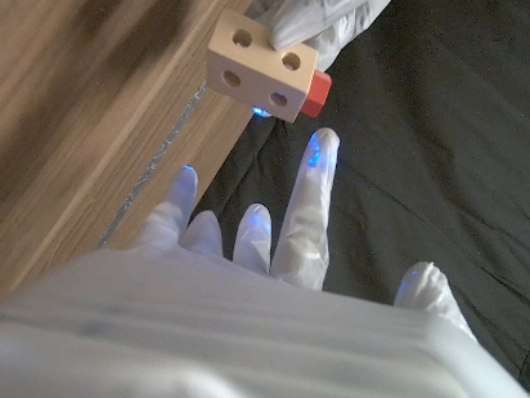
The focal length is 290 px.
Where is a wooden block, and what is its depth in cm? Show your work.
Position in the image: (261, 75)
Edge pixels: (209, 44), (309, 87)
Size in the image = √((309 - 209)² + (87 - 44)²) = 109 px
True size ≈ 6.0 cm
Distance = focal length × true size / size in the image = 290 × 6.0 / 109 = 16.0 cm
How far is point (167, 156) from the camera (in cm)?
38.2
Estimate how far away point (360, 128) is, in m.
0.67
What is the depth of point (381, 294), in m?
0.63
